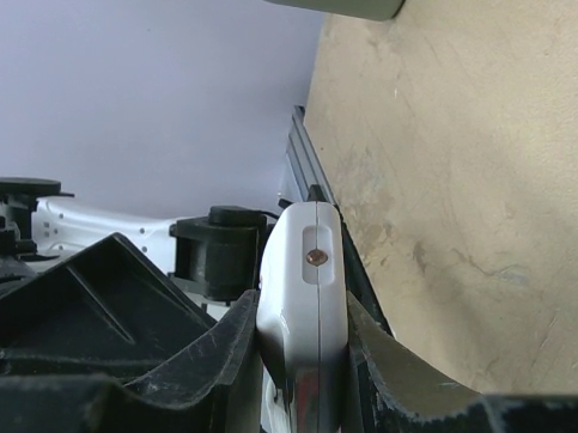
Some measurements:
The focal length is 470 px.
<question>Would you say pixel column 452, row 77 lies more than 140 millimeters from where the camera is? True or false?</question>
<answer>true</answer>
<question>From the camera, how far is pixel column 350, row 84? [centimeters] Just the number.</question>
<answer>48.0</answer>
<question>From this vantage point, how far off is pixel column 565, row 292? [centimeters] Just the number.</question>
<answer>18.5</answer>
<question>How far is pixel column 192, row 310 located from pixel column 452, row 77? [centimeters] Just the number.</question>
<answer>21.2</answer>
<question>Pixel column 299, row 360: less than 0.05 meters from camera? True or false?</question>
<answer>false</answer>
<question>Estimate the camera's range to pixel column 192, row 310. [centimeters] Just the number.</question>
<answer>17.1</answer>
